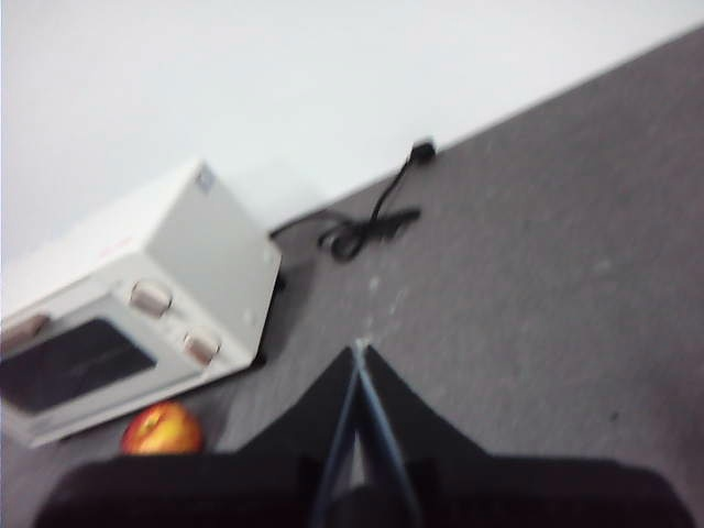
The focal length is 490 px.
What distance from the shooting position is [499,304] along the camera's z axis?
1.528 feet

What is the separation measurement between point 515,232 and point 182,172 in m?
0.390

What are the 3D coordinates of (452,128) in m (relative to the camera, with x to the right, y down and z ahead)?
(0.140, -0.205, 0.756)

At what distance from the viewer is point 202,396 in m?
0.590

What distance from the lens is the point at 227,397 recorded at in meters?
0.565

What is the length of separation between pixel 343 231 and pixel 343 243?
0.056ft

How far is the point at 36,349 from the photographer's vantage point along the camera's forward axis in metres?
0.539

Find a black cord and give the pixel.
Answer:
[369,226]

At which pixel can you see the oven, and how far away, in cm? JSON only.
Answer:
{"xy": [133, 303], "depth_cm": 47.1}

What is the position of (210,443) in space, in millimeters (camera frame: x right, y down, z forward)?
(-157, 190, 522)

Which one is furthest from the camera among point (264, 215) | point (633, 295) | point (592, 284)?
point (264, 215)

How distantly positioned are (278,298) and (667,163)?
1.561 ft

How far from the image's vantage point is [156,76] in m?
0.708

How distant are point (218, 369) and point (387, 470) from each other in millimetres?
491

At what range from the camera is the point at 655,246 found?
426 millimetres

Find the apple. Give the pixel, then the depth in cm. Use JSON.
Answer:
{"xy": [163, 430], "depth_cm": 47.6}

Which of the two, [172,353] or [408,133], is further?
[408,133]

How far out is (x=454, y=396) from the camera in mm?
413

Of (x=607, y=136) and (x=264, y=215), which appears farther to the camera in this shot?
(x=264, y=215)

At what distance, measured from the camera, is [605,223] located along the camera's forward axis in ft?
1.561
